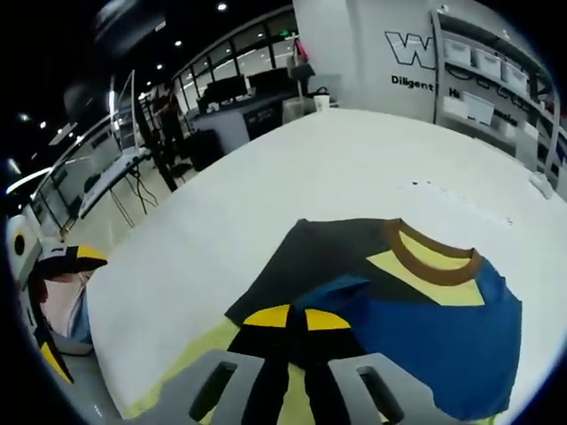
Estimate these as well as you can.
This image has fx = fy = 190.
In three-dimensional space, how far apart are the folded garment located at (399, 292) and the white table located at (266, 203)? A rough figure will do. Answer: 0.23 meters.
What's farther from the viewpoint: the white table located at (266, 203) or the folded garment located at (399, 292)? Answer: The white table.
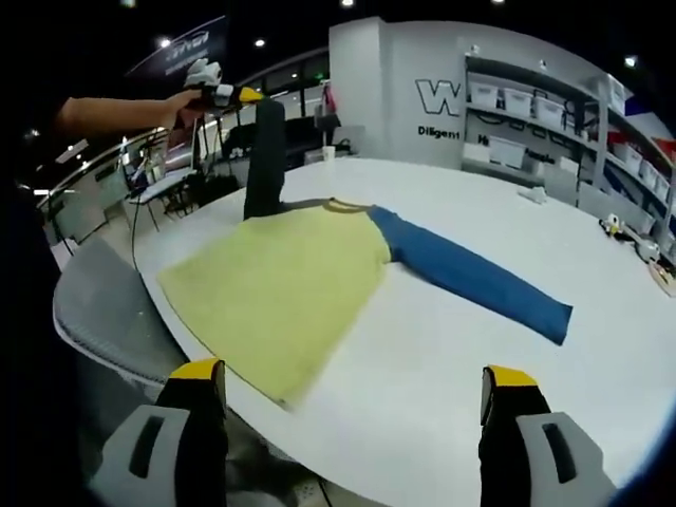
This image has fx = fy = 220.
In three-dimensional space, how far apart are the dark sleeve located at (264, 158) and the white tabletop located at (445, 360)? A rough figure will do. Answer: 0.47 meters.
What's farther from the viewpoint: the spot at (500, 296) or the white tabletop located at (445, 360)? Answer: The spot at (500, 296).
